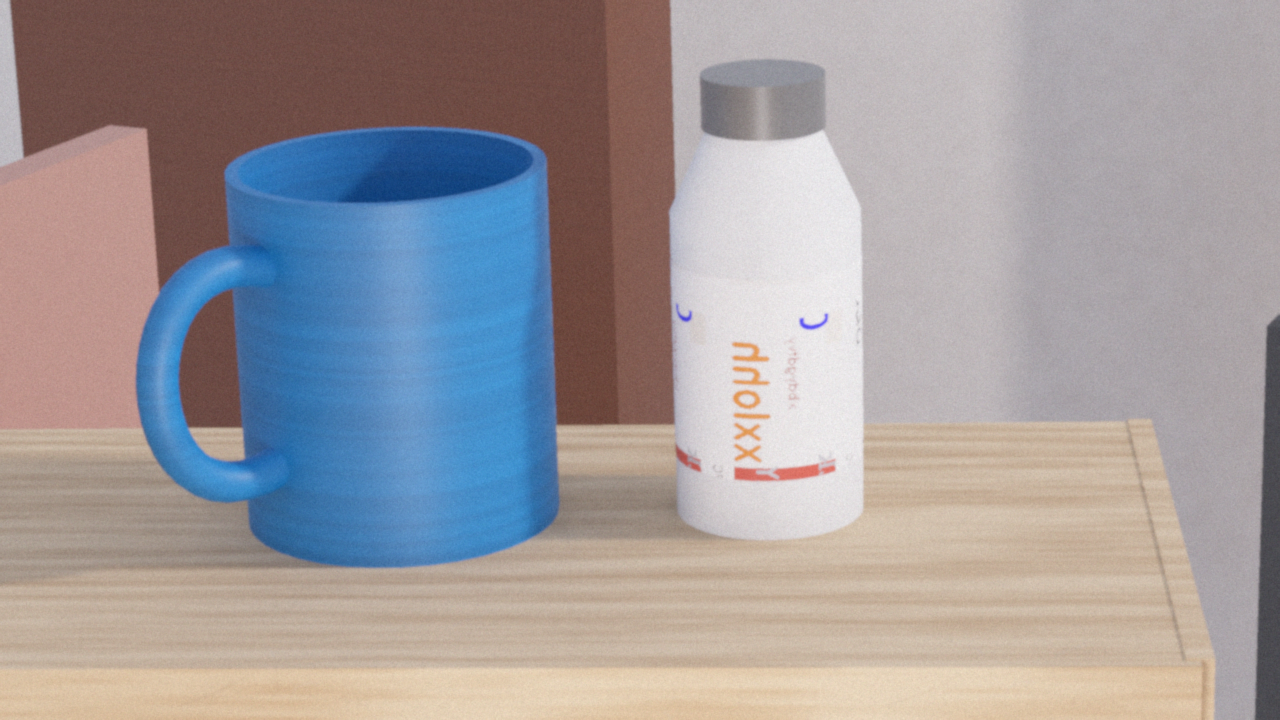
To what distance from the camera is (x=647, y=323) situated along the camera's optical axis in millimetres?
2847

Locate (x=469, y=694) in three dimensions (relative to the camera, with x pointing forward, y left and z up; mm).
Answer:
(723, 38, -74)

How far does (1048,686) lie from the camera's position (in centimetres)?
71.4

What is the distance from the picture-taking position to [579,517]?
810 millimetres

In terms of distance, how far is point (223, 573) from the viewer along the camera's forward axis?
781 millimetres

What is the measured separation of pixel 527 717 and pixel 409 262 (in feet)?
0.364

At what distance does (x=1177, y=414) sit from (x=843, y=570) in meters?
2.842

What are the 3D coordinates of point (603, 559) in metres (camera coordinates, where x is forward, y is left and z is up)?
(0.782, 0.009, -0.048)

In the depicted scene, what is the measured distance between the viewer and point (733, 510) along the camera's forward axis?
2.597ft

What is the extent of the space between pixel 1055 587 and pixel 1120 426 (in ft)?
0.384

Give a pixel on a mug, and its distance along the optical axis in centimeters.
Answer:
(376, 348), 76.4 centimeters

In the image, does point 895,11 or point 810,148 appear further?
point 895,11

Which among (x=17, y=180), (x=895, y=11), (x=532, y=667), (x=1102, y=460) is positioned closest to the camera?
(x=532, y=667)

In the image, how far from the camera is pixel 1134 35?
344.9 centimetres

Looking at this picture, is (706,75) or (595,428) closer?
(706,75)

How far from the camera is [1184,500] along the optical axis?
3.590 meters

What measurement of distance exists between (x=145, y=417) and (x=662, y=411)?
7.030 ft

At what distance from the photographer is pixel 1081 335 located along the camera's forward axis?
3561 millimetres
